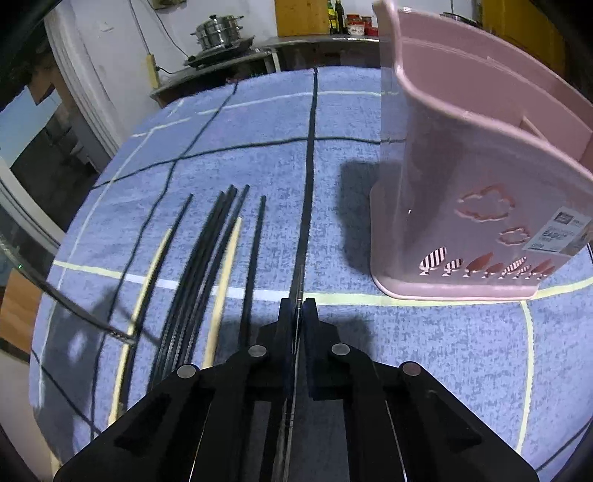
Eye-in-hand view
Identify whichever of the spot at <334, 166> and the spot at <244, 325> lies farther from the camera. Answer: Between the spot at <244, 325> and the spot at <334, 166>, the one that lies farther from the camera is the spot at <334, 166>.
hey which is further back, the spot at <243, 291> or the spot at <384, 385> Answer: Depth comparison of the spot at <243, 291> and the spot at <384, 385>: the farther is the spot at <243, 291>.
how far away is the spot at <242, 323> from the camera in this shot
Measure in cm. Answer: The spot at <242, 323> has a depth from the camera of 12.9cm.
